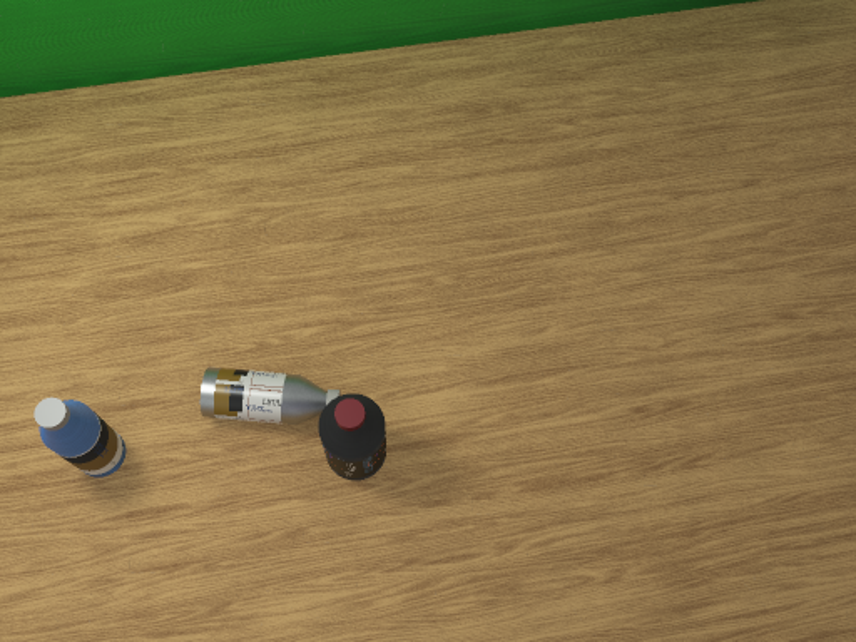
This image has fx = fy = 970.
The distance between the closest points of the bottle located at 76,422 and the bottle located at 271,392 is 0.094 m.
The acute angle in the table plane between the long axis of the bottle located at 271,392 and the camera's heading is 90°.
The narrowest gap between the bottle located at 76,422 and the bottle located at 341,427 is 0.226 m.
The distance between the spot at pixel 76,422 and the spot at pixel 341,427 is 0.264 m.
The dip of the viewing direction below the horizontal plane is 69°.
